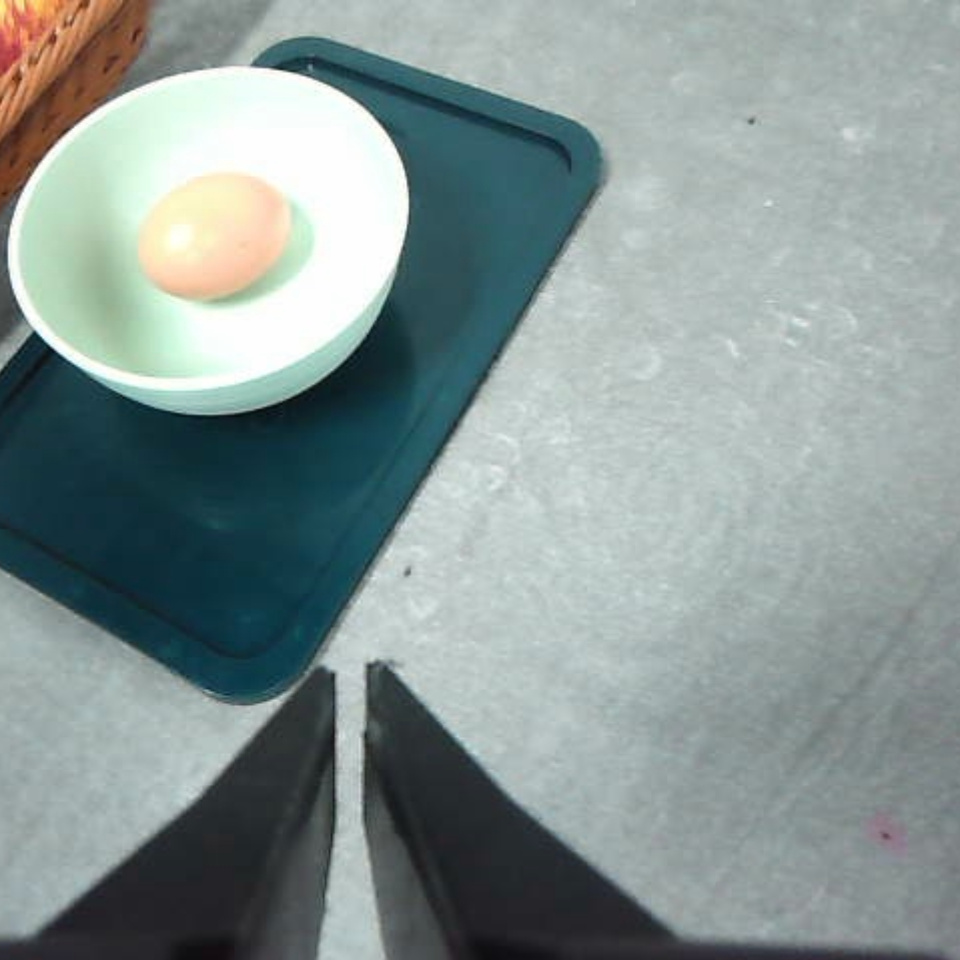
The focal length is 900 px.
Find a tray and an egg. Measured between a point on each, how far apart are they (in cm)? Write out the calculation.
Tray: at (217, 540), depth ~ 31.6 cm
Egg: at (217, 231), depth ~ 32.7 cm
Difference in the image plane ~ 11.1 cm
Depth difference = 32.7 - 31.6 = 1.1 cm
Distance = sqrt(difference in the image plane**2 + depth difference**2) = sqrt(11.1**2 + 1.1**2) = 11.2 cm
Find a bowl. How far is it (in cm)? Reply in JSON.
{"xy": [243, 351], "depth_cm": 34.0}
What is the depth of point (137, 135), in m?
0.327
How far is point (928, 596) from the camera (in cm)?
28.9
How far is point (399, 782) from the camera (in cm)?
9.1
